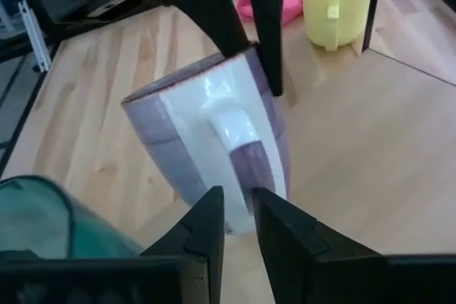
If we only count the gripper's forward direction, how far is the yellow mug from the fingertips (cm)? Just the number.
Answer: 27.3
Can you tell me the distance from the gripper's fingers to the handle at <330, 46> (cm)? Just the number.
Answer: 34.5
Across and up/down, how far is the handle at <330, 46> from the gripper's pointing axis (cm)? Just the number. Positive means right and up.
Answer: [14.3, 5.9]
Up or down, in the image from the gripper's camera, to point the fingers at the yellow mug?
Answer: up
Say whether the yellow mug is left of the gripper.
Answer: No.
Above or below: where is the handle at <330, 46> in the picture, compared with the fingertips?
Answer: Above.
